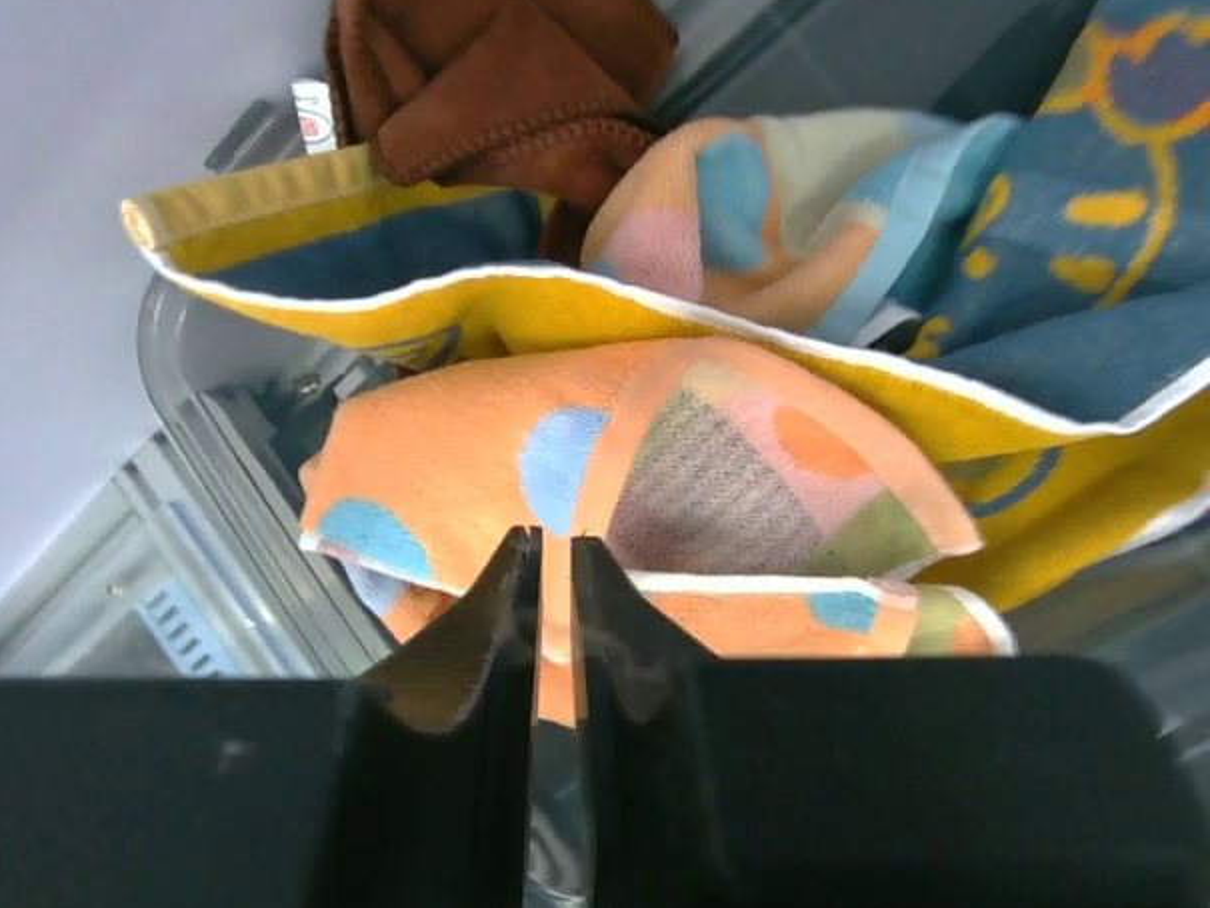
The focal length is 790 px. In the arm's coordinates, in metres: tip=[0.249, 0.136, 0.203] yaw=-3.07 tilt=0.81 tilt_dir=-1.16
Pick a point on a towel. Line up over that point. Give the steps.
Towel: pixel (479, 79)
Where the gripper would land: (671, 473)
Gap right in the picture ≈ -0.063 m
Gap up in the picture ≈ 0.126 m
Picture right, in the arm's axes = (cos(yaw), sin(yaw)) = (cos(-3.07), sin(-3.07)) = (-0.997, -0.072)
Picture up, in the arm's axes = (-sin(yaw), cos(yaw)) = (0.072, -0.997)
Move = gap right · picture right + gap up · picture up = -0.063 · (-0.997, -0.072) + 0.126 · (0.072, -0.997) = (0.072, -0.121) m
Target = tip + move = (0.249, 0.136) + (0.072, -0.121) = (0.321, 0.015) m
Distance to move = √(0.072² + (-0.121)²) = 0.141 m
Lined up to begin with (within 0.02 m)? 0.141 ≥ 0.02, so no
